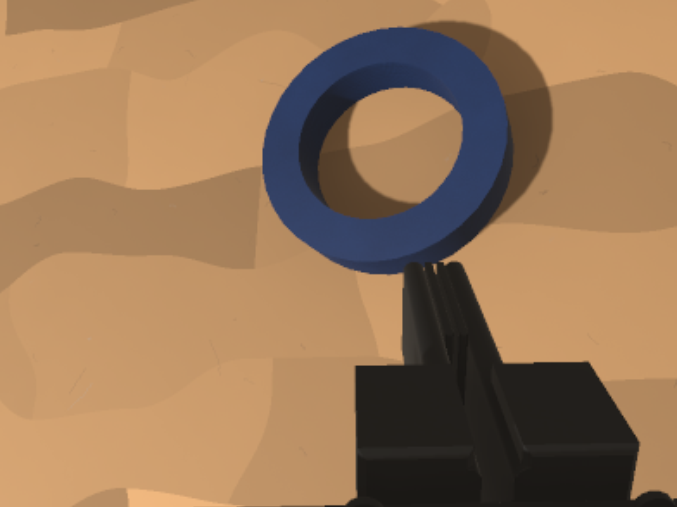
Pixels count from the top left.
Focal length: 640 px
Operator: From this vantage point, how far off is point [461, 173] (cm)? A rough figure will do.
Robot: 26 cm
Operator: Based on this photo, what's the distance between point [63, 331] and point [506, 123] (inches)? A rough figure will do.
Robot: 10 in
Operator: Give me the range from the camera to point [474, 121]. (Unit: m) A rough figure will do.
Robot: 0.27 m
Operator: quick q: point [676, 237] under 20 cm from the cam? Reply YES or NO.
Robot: NO
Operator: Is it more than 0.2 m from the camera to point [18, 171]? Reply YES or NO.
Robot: YES
